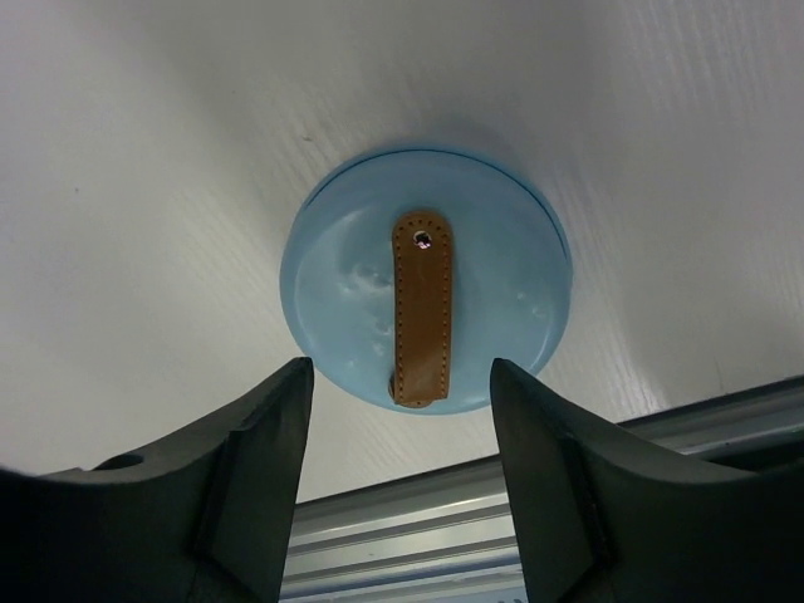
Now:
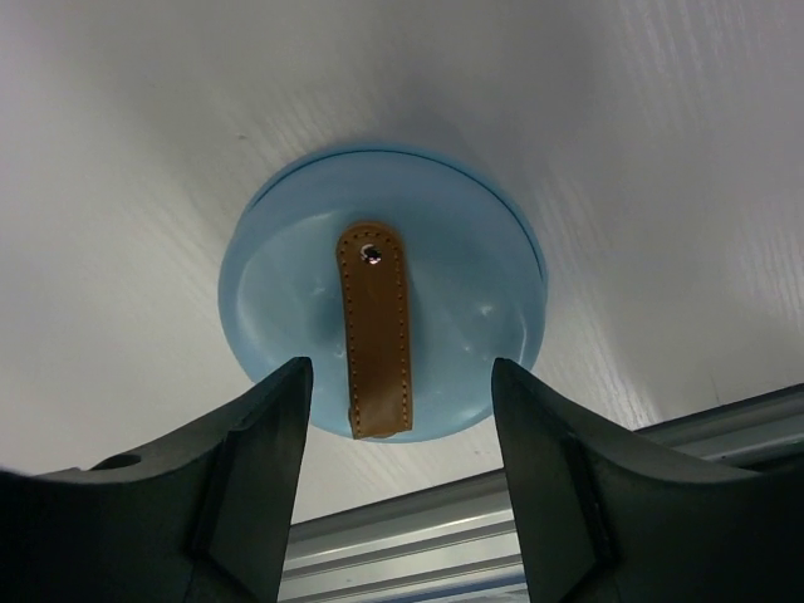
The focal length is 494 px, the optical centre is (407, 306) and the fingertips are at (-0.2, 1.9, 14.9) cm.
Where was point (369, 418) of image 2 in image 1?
[411, 385]
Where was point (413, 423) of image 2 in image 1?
[449, 393]
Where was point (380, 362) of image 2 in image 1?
[423, 335]
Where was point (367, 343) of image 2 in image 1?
[414, 318]
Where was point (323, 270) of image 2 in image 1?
[377, 255]
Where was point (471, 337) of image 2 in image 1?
[506, 318]
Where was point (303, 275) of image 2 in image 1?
[357, 261]
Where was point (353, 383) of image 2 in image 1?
[399, 354]
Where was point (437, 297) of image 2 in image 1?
[479, 279]
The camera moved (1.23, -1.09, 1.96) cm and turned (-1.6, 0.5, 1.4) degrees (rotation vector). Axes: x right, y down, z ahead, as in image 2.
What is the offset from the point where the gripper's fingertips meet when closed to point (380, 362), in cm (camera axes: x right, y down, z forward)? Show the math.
Same point in image 1: (423, 335)
Lens distortion: small
Corrected for the turn = (423, 335) rotated by (1.6, -0.5, -1.4) degrees = (419, 321)
Shift in y = 321 - 362 = -41 px
Pixels from centre = 321 - 306 = 15 px
Depth = (focal length × move down - pixels from centre × move ahead) / shift = (494 × (-1.09) - 15 × 1.96) / (-41) = (-538.46 - 29.4) / (-41) = -567.86 / (-41) = 13.9 cm
Right of the camera = (x - centre x) × depth / focal length = (380 - 407) × 13.9 / 494 = -0.8 cm
Down from the camera = (y - centre y) × depth / focal length = (362 - 306) × 13.9 / 494 = 1.6 cm
Offset = (right, down, depth) - fingertips = (-0.8, 1.6, 13.9) - (-0.2, 1.9, 14.9) = (-0.6, -0.3, -1.0) cm
If I closed now, would that point be between the fingertips? maybe
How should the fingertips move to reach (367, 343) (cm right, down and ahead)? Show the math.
Same point in image 1: (414, 318)
Lens distortion: small
Corrected for the turn = (414, 318) rotated by (1.6, -0.5, -1.4) degrees = (410, 304)
Shift in x = 410 - 367 = 43 px
Pixels from centre = 410 - 407 = 3 px
Depth = (focal length × move right - pixels from centre × move ahead) / shift = (494 × 1.23 - 3 × 1.96) / 43 = (607.62 - 5.88) / 43 = 601.74 / 43 = 14.0 cm
Right of the camera = (x - centre x) × depth / focal length = (367 - 407) × 14.0 / 494 = -1.1 cm
Down from the camera = (y - centre y) × depth / focal length = (343 - 306) × 14.0 / 494 = 1.0 cm
Offset = (right, down, depth) - fingertips = (-1.1, 1.0, 14.0) - (-0.2, 1.9, 14.9) = (-0.9, -0.9, -0.9) cm
If I closed now, would that point be between the fingertips? maybe
